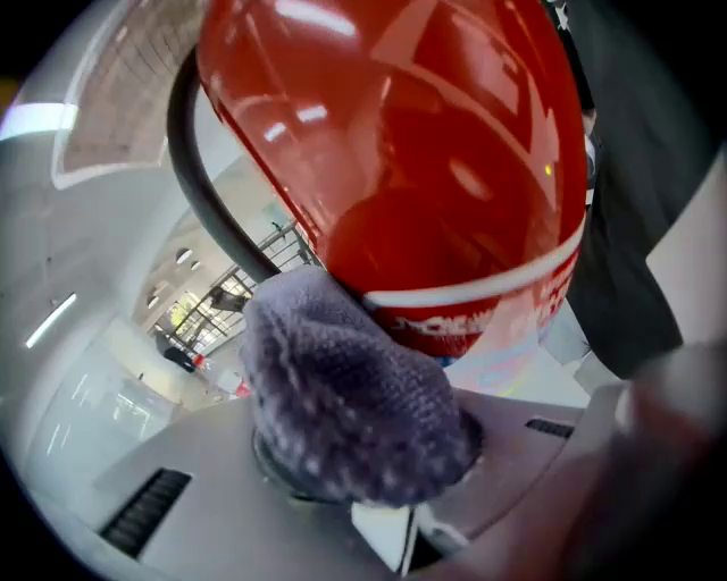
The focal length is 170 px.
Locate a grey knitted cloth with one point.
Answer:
(352, 397)

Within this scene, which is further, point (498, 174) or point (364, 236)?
point (364, 236)

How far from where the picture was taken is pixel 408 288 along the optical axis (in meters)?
0.06

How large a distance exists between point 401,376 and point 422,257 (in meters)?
0.04

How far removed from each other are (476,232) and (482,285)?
0.76 inches

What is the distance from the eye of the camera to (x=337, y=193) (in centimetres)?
5.0

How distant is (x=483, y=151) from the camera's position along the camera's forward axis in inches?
1.25

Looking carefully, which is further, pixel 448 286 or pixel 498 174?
pixel 448 286

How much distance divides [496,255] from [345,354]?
5.8 centimetres

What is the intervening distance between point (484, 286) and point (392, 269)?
3.4cm

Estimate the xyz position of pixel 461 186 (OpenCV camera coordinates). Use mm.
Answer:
(27, -29, 39)

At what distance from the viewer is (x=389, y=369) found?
54 millimetres

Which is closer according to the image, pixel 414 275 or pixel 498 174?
pixel 498 174

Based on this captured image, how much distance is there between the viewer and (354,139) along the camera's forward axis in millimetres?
39

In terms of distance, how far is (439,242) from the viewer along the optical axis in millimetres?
50

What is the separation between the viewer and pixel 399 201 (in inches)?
1.86

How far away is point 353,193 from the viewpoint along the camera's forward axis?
0.05 metres

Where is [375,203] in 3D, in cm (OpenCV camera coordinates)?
(0.3, -2.6, 4.9)
